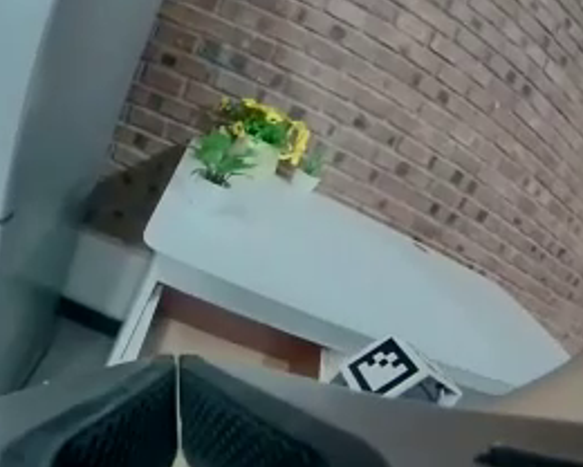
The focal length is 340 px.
Find the distance between the spot at pixel column 115, row 90 and the camera.
a: 10.8 in b: 22.5 in c: 5.1 in d: 2.5 in

b

the depth at the spot at pixel column 319, row 297?
a: 11.5 in b: 17.1 in c: 25.4 in d: 7.7 in

b

Distance from camera to the spot at pixel column 263, row 266 minus distance to the spot at pixel column 225, row 382: what is it?
a: 12.9 in b: 26.5 in

a

For this image, determine the depth of the spot at pixel column 122, row 147.
a: 52.5 in b: 32.1 in

b

Need depth of the spot at pixel column 144, row 61 from the camera.
a: 28.8 in b: 13.2 in

a

